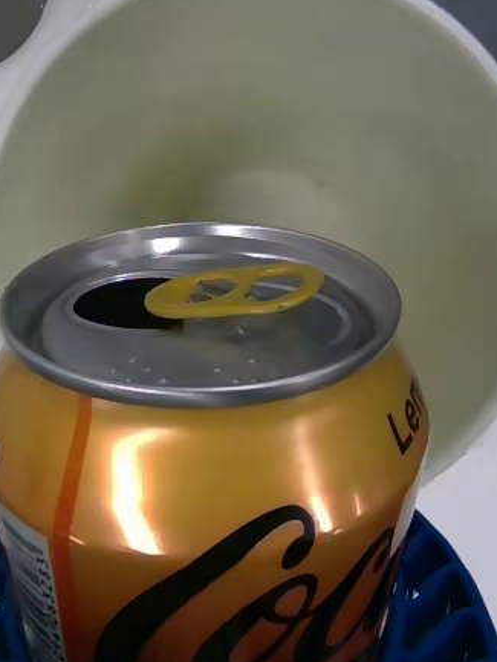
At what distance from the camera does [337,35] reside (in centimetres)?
24.1

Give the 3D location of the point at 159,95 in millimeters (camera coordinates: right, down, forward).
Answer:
(-41, -108, 269)

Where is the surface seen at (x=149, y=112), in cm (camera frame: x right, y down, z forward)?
(-4.7, -10.3, 27.7)

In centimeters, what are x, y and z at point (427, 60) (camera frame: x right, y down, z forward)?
(6.9, -10.4, 23.0)

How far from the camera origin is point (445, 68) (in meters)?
0.227

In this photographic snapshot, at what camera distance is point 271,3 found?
0.228 meters

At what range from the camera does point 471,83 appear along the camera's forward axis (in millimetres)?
223

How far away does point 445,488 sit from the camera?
0.476m

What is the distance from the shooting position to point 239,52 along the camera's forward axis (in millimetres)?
257

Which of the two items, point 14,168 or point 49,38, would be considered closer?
point 14,168

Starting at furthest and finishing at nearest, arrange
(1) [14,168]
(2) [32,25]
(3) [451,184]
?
(2) [32,25] → (3) [451,184] → (1) [14,168]

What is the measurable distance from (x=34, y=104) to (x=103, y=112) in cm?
5.0

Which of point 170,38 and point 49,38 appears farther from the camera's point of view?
point 49,38

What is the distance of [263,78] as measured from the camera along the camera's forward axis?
0.277 metres

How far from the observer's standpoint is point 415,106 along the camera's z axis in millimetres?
254

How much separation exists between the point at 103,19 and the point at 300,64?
9.5 cm

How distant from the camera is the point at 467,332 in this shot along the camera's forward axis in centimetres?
25.1

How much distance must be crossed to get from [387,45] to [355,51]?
1.6 centimetres

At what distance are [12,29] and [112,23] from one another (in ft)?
0.876

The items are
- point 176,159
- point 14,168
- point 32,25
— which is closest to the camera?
point 14,168

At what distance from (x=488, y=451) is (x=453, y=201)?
0.277 m

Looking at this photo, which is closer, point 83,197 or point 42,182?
point 42,182
